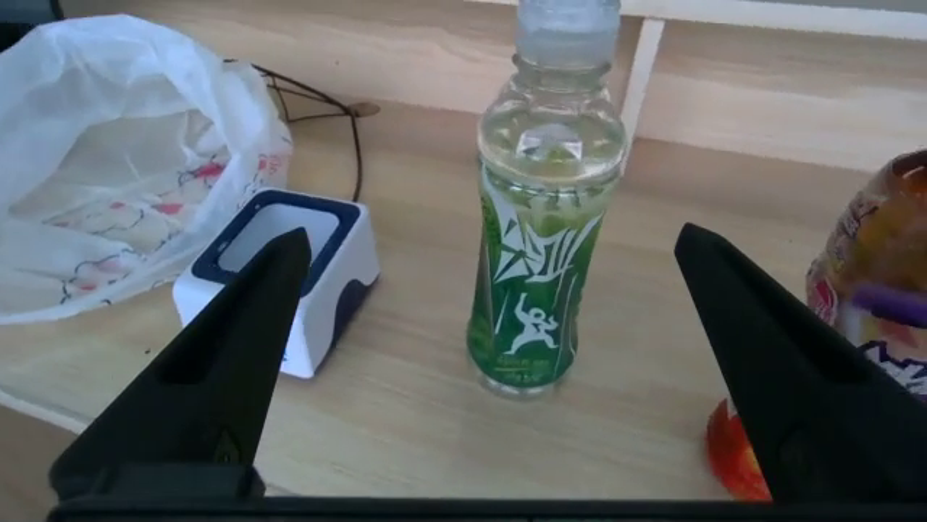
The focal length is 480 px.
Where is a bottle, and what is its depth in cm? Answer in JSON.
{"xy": [552, 139], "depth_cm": 19.0}
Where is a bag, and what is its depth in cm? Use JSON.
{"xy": [147, 144], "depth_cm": 54.0}
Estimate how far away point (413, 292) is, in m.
0.379
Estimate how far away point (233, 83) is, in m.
0.466
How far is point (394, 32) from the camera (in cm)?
60.8
